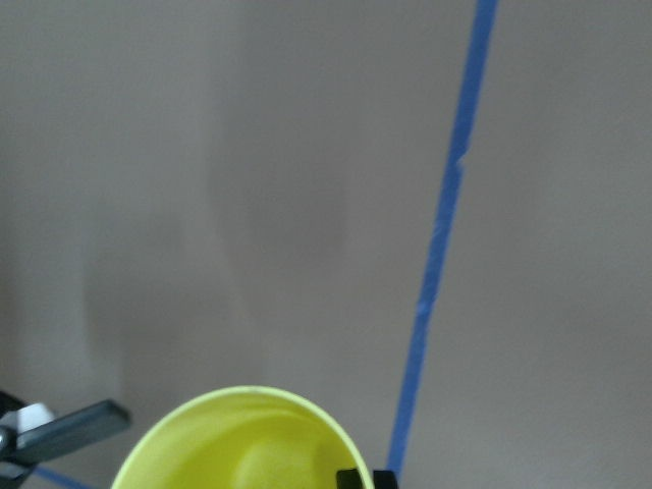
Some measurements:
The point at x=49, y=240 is 0 cm above the table.
